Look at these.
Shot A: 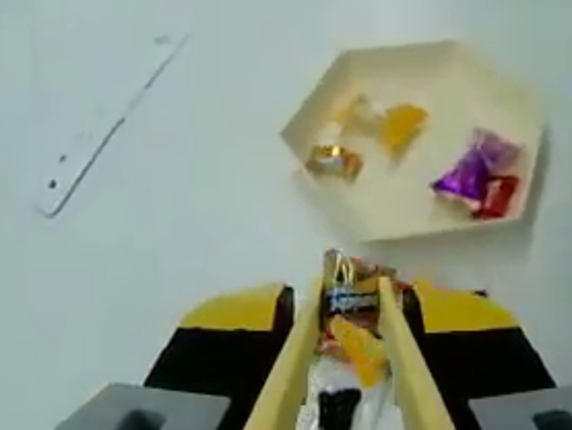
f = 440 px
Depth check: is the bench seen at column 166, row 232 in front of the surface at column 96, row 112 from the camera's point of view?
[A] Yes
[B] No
A
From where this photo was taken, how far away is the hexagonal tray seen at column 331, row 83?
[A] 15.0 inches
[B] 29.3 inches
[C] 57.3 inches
A
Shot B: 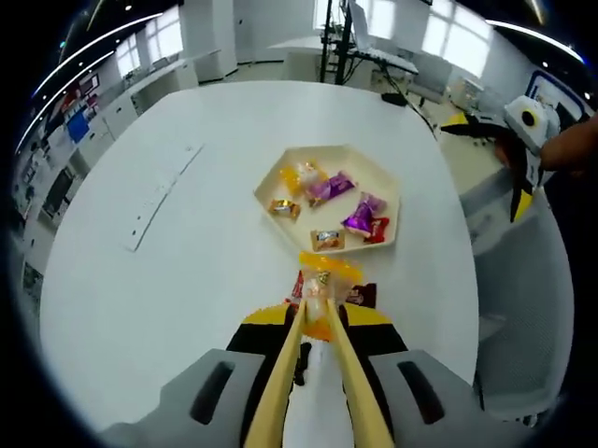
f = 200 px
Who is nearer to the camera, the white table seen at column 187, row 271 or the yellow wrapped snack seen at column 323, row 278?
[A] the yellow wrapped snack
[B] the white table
A
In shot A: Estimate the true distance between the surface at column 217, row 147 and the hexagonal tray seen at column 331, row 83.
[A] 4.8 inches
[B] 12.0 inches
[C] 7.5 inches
A
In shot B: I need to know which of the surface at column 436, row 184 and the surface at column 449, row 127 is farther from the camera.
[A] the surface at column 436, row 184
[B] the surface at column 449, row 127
A
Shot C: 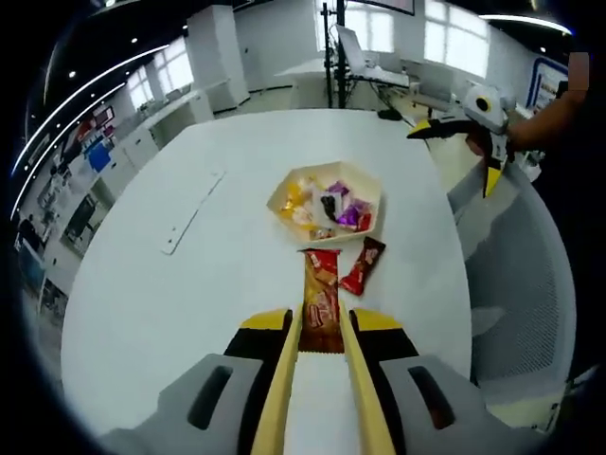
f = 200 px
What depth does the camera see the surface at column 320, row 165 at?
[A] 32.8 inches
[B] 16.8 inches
B
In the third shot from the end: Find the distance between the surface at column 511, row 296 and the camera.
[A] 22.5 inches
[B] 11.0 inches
B
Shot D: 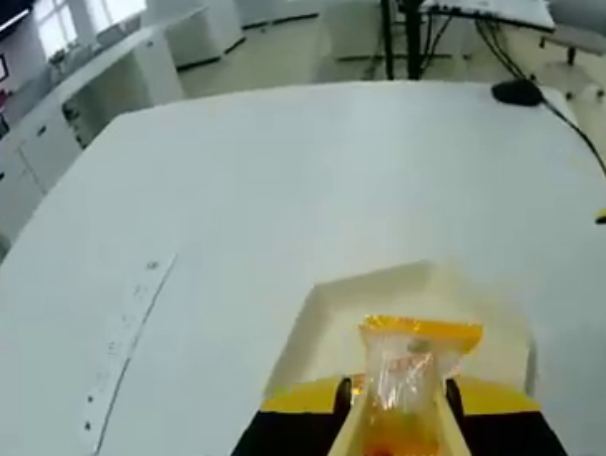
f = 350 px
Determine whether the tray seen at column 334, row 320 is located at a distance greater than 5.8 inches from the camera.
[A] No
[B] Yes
B
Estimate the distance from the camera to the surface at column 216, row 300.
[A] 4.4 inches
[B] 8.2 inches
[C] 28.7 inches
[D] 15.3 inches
D
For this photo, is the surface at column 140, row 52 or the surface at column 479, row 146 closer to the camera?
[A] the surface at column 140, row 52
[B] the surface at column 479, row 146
B
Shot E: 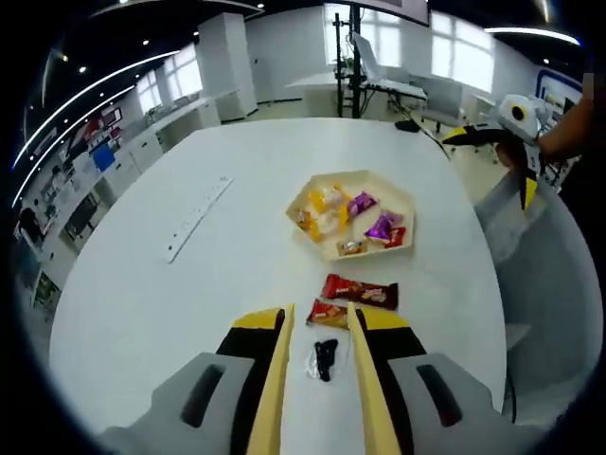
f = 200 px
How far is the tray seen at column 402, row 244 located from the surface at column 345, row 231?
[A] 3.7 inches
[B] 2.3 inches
A
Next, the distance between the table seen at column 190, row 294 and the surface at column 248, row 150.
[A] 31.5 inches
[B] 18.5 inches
B
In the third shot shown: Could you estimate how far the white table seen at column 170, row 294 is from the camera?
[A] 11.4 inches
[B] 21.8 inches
A
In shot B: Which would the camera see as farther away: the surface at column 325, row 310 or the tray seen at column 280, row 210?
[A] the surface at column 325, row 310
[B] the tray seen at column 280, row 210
B
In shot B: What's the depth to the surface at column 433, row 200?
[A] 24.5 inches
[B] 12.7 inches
B
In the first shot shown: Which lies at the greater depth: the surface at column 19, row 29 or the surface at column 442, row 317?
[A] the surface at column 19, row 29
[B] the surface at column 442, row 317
A
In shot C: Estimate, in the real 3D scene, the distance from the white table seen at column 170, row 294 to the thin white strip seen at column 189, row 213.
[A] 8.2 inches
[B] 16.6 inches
A
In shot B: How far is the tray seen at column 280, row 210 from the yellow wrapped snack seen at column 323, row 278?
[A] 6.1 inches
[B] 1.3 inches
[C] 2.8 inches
A
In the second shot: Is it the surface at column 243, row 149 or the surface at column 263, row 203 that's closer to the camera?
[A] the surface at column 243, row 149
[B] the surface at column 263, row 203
B
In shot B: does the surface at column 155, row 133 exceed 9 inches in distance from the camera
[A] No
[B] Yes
B
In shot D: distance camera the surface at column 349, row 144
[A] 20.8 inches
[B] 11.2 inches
A
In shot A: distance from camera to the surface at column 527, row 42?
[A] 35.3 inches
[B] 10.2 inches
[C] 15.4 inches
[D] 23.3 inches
C
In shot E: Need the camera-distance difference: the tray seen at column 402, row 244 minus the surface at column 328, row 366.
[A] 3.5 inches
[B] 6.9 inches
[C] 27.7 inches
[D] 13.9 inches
A
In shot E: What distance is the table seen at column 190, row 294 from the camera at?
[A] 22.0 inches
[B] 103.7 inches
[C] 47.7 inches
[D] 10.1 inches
D
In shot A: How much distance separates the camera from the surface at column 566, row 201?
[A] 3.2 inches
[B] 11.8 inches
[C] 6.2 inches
B
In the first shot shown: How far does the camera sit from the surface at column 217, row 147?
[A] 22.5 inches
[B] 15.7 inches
B
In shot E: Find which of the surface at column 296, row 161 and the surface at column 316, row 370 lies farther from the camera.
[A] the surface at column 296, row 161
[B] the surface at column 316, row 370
A
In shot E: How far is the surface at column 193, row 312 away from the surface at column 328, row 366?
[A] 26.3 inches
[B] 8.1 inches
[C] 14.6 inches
B
